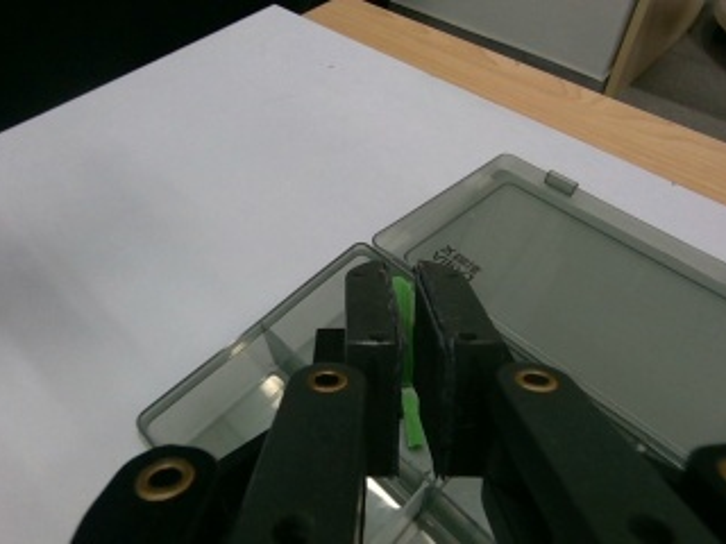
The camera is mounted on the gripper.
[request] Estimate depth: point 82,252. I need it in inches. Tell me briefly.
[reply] In this image, the depth of point 82,252 is roughly 11.9 in.
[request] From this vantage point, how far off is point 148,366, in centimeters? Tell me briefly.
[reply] The camera is separated from point 148,366 by 25.2 cm.
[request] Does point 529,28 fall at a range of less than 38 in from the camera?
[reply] no
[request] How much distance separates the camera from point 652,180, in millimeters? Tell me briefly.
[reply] The distance between the lens and point 652,180 is 319 mm.
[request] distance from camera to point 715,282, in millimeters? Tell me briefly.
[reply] In camera coordinates, point 715,282 has a depth of 263 mm.
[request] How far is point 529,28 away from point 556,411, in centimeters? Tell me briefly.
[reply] The real-world distance between point 529,28 and point 556,411 is approximately 153.1 cm.
